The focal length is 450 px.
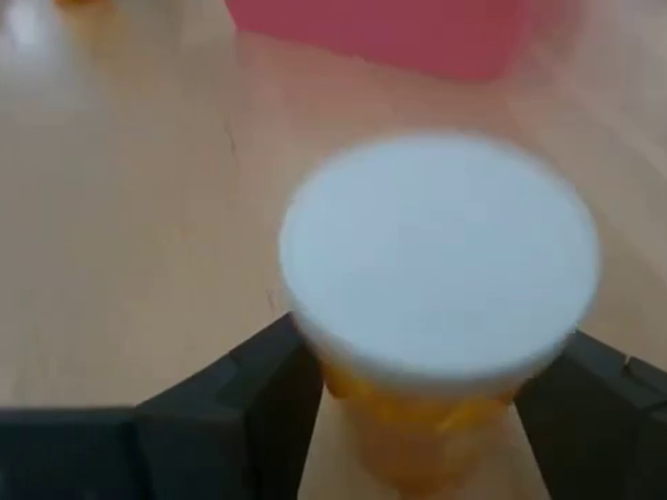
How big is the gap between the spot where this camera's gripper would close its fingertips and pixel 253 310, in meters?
0.054

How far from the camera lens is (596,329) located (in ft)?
0.401

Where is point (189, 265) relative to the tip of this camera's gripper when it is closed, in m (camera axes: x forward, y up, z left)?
(0.045, 0.013, 0.067)

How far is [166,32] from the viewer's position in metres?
0.282

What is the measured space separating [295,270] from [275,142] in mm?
141

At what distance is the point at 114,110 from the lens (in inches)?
8.85

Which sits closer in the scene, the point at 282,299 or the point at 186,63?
the point at 282,299

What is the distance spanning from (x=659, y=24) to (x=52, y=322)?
0.332 meters

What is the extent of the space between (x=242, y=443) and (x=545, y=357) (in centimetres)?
3.9

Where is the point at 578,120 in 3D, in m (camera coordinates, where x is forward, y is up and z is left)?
(0.189, 0.058, -0.109)

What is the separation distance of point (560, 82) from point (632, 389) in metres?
0.195

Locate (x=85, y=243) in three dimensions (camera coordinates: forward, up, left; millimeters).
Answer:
(165, 2, 86)

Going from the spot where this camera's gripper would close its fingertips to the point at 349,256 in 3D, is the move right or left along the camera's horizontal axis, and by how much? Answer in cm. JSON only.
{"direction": "left", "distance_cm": 1.8}

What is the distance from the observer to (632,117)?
188 mm

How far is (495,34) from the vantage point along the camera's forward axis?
19.3cm

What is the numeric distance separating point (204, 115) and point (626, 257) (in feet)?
0.605

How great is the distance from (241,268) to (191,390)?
0.087 metres

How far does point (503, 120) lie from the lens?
0.636ft

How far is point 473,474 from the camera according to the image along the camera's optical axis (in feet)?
0.332

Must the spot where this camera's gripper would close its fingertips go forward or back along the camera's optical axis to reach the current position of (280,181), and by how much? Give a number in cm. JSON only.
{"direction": "forward", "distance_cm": 7.1}

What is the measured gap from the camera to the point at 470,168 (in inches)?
2.85

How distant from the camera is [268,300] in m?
0.141

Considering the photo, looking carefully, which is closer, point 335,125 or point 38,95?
point 335,125

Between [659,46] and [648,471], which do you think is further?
[659,46]

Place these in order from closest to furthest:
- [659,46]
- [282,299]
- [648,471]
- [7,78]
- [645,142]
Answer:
[648,471], [282,299], [645,142], [659,46], [7,78]

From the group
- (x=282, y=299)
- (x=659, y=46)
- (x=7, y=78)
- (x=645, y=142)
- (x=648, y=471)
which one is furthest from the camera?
(x=7, y=78)

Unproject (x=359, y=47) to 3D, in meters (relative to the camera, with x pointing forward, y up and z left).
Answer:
(0.234, 0.106, -0.014)
